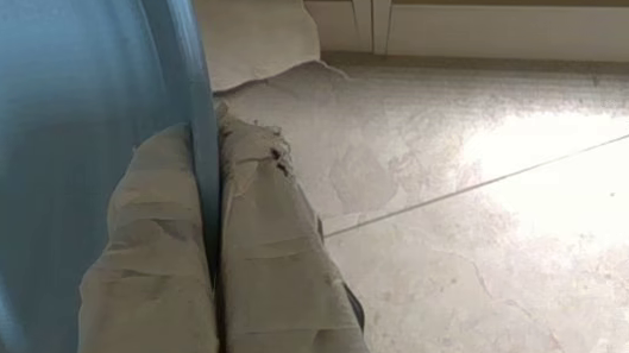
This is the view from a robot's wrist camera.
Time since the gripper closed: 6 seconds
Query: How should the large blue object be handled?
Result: Hold its edge firmly and move it slowly
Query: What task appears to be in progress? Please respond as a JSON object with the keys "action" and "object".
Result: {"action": "gripping by the edge", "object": "large blue item"}
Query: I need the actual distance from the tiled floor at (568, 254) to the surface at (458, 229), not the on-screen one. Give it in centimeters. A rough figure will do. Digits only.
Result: 14
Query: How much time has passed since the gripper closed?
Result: 6 seconds
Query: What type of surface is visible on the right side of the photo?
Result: A pale, glossy floor
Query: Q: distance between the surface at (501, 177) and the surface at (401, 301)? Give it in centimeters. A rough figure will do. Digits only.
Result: 21
